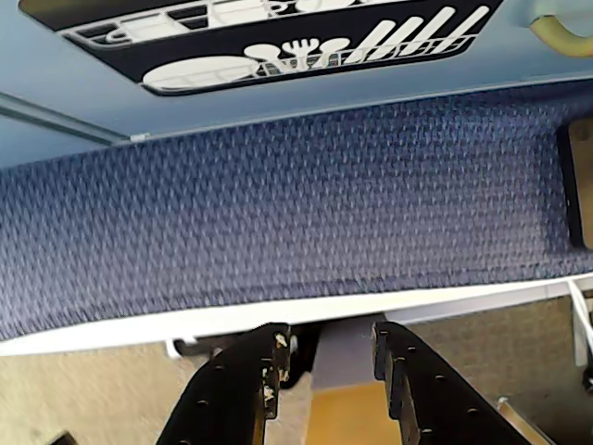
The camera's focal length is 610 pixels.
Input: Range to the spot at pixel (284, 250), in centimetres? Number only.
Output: 34.6
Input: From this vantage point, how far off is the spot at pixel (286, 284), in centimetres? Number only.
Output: 34.8
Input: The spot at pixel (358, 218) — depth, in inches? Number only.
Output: 13.5
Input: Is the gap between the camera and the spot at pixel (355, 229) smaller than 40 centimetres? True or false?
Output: True
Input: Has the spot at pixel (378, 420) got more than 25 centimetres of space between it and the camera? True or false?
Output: True
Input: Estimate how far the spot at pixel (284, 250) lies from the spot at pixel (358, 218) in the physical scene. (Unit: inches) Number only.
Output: 1.8
